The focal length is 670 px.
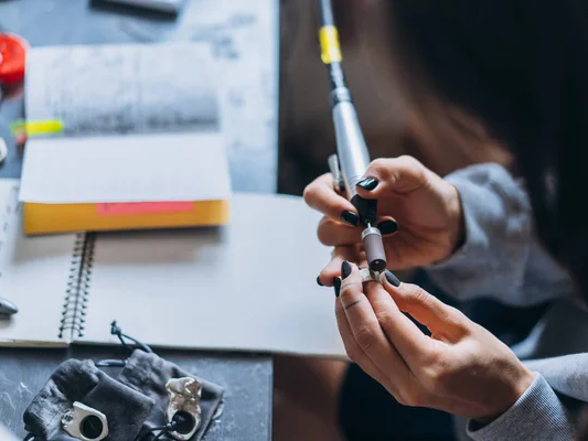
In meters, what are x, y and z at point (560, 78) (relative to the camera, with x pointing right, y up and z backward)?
(0.18, 0.09, -0.44)

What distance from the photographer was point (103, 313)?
574mm

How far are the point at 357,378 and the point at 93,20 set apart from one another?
1.69 ft

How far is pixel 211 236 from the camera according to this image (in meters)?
0.64

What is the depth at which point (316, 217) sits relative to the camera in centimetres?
67

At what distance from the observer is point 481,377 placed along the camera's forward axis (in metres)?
0.51

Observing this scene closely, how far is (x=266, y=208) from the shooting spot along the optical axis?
669 mm

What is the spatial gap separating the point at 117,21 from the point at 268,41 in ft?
0.59

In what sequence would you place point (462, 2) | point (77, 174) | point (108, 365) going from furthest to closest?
point (77, 174) → point (108, 365) → point (462, 2)

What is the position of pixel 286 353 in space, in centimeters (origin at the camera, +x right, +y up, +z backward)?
(-1, -11, -57)

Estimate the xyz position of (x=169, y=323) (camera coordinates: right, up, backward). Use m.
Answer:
(-0.11, -0.09, -0.57)

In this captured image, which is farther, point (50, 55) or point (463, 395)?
point (50, 55)

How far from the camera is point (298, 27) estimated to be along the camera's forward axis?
3.26ft

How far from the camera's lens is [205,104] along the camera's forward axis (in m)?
0.70

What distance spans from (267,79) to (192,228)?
0.71ft

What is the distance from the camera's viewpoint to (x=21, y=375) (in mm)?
536

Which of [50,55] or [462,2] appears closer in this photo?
[462,2]

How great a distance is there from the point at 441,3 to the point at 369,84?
0.38 m

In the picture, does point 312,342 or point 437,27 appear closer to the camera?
point 437,27

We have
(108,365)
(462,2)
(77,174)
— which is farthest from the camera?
(77,174)

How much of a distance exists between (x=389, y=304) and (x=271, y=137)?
0.28 metres

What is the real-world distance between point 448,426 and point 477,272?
0.54ft

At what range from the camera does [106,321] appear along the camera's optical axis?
57 centimetres
